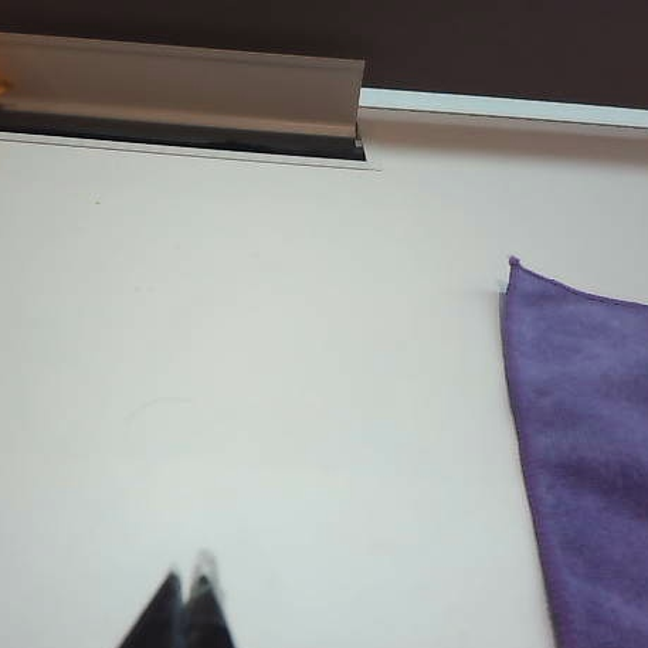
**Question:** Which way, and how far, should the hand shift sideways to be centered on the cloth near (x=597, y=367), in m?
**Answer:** right 0.184 m

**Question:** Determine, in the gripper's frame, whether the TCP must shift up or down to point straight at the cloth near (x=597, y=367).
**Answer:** down

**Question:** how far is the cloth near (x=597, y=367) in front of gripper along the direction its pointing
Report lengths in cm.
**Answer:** 21.7 cm

